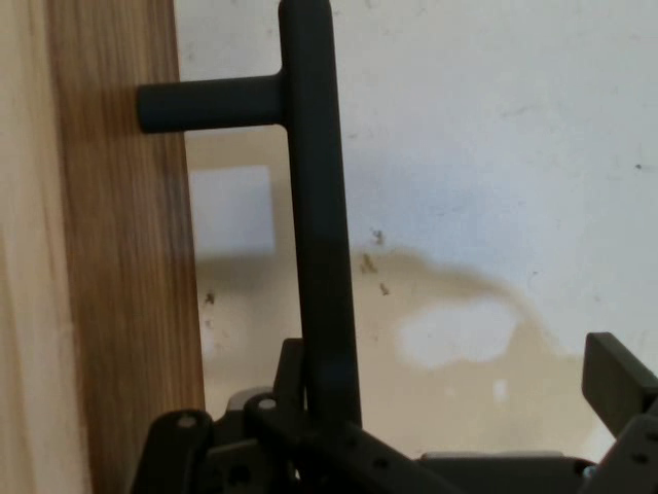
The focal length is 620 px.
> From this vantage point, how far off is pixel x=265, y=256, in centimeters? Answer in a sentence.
The z-distance from the camera to pixel x=265, y=256 is 24.2 centimeters.
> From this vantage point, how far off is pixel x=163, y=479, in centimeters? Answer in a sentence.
The z-distance from the camera to pixel x=163, y=479 is 10.2 centimeters.
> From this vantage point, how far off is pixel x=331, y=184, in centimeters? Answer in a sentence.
The z-distance from the camera to pixel x=331, y=184 is 15.3 centimeters.
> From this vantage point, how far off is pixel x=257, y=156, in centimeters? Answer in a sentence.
The z-distance from the camera to pixel x=257, y=156 is 24.1 centimeters.
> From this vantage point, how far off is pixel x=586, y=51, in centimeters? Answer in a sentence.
The z-distance from the camera to pixel x=586, y=51 is 23.7 centimeters.
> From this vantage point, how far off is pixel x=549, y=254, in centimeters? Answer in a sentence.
The z-distance from the camera to pixel x=549, y=254 is 23.9 centimeters.
